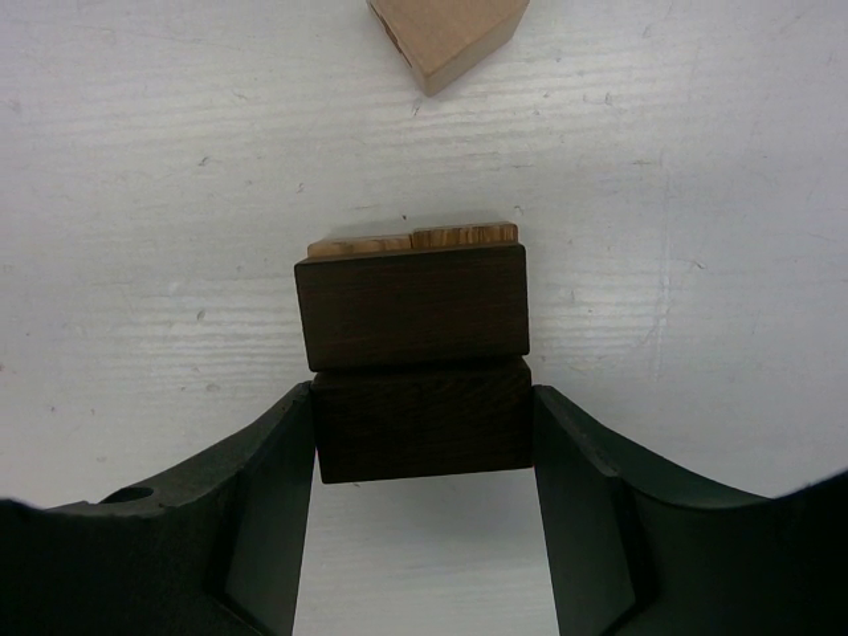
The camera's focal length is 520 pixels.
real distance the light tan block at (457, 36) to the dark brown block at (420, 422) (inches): 4
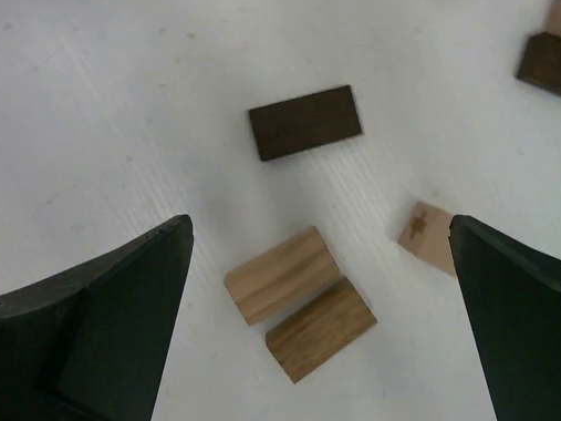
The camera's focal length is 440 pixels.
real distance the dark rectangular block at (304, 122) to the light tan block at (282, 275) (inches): 3
